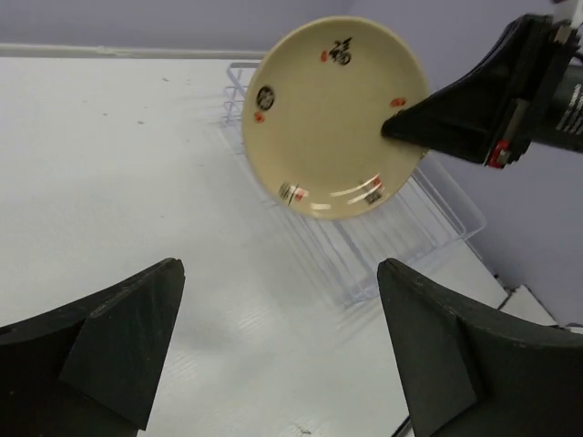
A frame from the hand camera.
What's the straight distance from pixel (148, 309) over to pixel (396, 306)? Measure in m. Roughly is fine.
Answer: 0.08
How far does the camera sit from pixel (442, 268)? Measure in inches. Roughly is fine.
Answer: 26
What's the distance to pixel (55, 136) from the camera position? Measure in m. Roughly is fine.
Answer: 0.46
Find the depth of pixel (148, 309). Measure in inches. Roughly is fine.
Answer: 5
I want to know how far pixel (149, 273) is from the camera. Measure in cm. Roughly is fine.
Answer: 12
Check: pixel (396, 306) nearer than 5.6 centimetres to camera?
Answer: no
